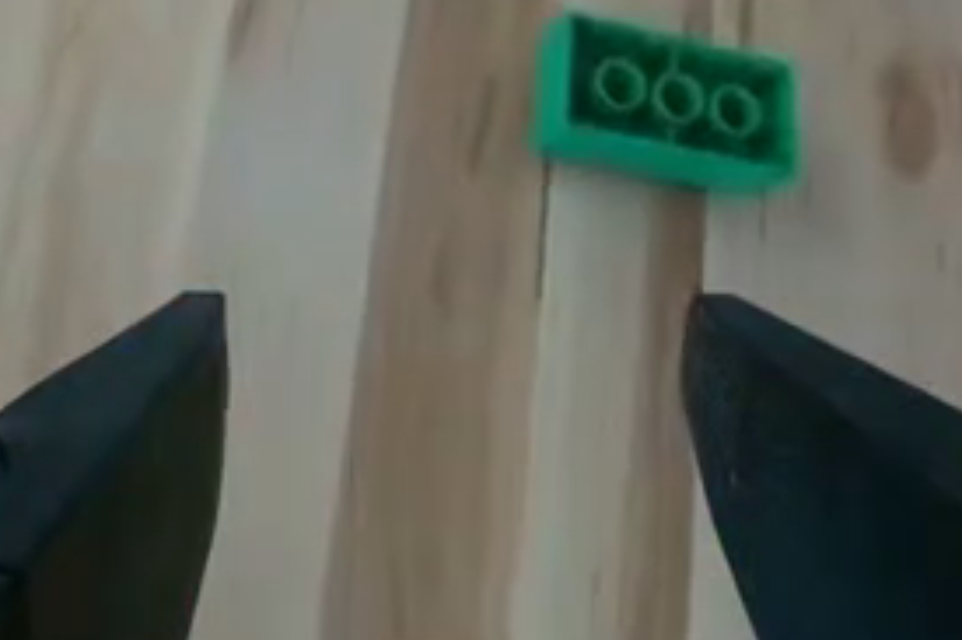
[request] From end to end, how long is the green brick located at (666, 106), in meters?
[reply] approximately 0.067 meters
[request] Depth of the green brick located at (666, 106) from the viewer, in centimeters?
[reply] approximately 29.0 centimeters
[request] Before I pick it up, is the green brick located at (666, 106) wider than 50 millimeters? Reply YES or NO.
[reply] NO
